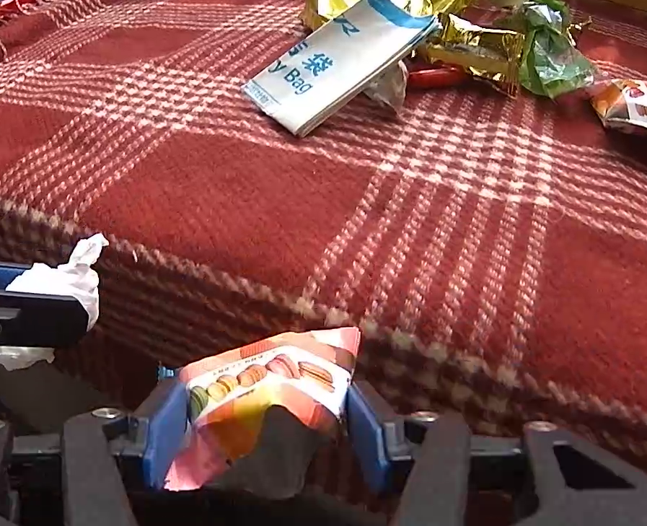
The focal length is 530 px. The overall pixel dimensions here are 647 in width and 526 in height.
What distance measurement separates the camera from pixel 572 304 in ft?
0.61

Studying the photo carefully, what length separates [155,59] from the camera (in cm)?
37.3

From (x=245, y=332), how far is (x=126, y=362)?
10.4 centimetres

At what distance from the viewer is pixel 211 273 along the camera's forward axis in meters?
0.21

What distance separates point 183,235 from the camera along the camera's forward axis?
0.23 m

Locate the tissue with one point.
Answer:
(66, 274)

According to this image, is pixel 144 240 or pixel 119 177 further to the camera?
pixel 119 177

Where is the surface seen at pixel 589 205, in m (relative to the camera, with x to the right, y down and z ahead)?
(0.127, -0.027, 0.232)

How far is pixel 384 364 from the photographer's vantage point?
190mm

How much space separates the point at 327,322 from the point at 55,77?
328mm

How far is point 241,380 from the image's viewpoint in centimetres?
13.6

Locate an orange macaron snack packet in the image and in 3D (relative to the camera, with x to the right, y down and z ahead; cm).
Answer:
(265,393), at (-1.4, 3.2, 13.0)

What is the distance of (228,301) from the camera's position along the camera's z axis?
0.691ft

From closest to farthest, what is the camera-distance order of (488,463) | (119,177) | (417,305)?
(488,463) → (417,305) → (119,177)

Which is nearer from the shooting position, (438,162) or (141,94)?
(438,162)

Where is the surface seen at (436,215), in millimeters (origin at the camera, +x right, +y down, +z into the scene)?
(49, -21, 230)

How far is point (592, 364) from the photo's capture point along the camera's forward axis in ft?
0.56

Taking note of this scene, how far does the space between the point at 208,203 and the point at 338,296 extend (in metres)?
0.08

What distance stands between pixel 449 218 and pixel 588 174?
0.09m
